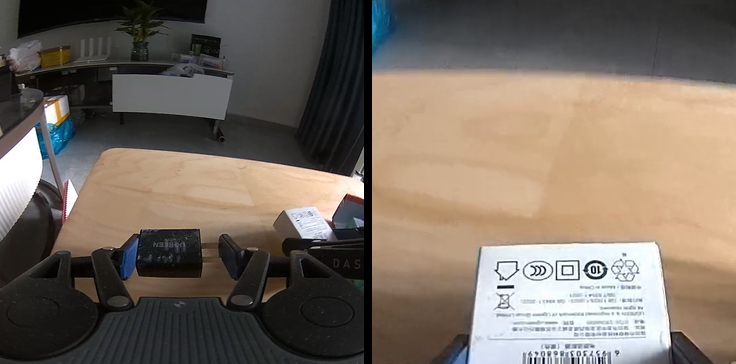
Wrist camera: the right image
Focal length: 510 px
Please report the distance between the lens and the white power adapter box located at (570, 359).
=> 4.7 inches
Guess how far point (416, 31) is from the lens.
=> 48.5 inches
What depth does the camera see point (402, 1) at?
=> 51.4 inches
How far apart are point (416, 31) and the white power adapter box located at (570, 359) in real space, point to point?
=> 48.9 inches
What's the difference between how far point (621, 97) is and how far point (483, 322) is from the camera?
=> 6.0 inches
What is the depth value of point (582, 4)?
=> 47.8 inches
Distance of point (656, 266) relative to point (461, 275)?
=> 3.7 inches
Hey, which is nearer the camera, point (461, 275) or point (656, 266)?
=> point (656, 266)
